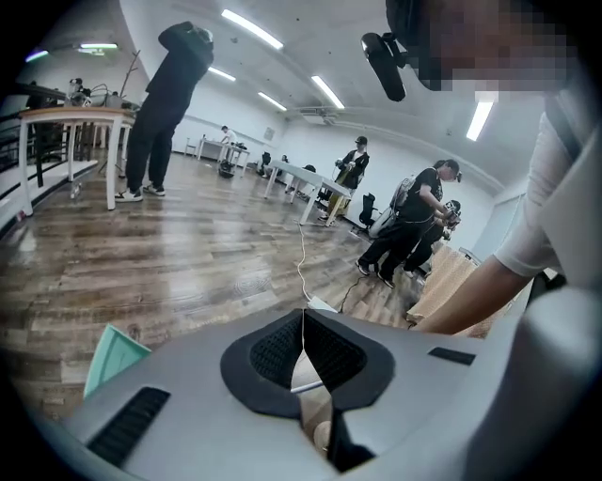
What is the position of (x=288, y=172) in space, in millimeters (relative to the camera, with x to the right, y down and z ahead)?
(-230, -1130, 2225)

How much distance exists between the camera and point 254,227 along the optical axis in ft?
4.608

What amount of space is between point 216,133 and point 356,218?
20.492ft

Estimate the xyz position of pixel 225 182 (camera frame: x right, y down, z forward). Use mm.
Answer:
(-1542, -1156, 2540)

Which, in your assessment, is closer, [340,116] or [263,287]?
[263,287]

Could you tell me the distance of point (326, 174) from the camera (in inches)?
187.92

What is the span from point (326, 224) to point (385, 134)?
3368 millimetres

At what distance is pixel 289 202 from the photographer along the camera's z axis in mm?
3281

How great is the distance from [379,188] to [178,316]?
182.82 inches

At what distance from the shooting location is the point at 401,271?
2347 mm

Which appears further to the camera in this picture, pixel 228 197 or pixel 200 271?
pixel 228 197

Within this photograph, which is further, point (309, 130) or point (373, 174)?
point (309, 130)

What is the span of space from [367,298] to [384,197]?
3491 mm

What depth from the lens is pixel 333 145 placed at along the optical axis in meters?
4.535

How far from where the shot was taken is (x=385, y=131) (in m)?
2.957

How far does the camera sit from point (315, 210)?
3704 mm

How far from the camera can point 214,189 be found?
76.19 inches
